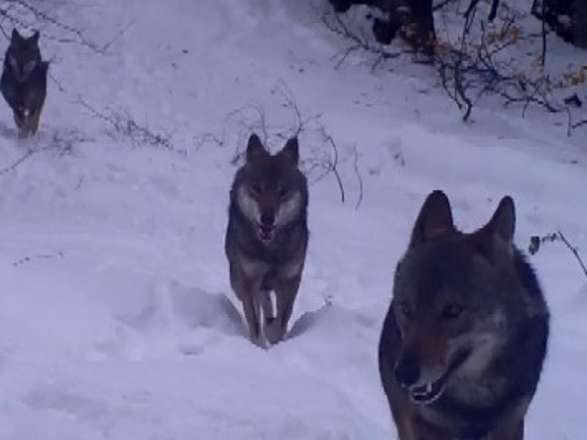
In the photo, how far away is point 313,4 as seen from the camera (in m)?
19.8

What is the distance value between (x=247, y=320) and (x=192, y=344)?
45.9 inches

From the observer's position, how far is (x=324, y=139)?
14.9 meters

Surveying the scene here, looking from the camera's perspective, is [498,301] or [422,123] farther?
[422,123]

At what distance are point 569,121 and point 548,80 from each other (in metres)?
1.06

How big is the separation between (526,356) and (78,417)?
1.98 metres

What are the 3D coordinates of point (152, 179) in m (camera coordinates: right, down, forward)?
(-1.62, -0.47, 12.51)

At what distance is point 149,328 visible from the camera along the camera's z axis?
732cm

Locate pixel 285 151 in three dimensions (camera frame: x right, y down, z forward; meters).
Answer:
(-0.07, -0.57, 9.10)

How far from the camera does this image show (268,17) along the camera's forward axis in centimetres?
1942

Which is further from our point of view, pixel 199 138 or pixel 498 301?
pixel 199 138

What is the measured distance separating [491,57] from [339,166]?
17.2 feet

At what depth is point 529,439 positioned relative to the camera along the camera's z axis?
5.34 meters

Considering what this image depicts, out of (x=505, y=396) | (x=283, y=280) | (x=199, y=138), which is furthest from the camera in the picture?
(x=199, y=138)

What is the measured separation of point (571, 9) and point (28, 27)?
9.31 metres

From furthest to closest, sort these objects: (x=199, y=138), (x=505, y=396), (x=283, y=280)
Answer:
(x=199, y=138) → (x=283, y=280) → (x=505, y=396)

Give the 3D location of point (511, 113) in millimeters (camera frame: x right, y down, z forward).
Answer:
(3208, -1573, 16635)

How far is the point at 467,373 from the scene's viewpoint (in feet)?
13.3

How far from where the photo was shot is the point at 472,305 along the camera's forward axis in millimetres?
4031

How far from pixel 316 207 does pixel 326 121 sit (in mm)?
3509

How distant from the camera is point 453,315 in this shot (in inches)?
157

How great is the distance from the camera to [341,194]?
13.0 meters
